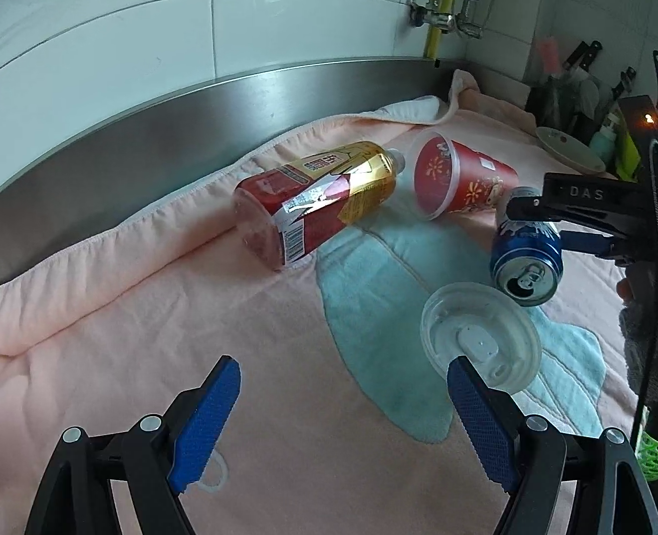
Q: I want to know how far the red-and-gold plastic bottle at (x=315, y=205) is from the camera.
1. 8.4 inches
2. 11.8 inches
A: 1.
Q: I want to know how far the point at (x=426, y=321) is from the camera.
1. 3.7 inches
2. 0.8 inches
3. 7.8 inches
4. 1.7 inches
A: 3.
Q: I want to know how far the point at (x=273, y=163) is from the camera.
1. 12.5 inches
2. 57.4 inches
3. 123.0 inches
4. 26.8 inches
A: 1.
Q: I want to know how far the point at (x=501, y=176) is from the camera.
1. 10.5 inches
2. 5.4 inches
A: 1.
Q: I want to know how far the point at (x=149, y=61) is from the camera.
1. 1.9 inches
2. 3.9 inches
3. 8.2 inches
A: 3.
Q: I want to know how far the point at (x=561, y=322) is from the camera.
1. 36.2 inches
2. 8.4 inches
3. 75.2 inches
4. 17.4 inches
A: 2.
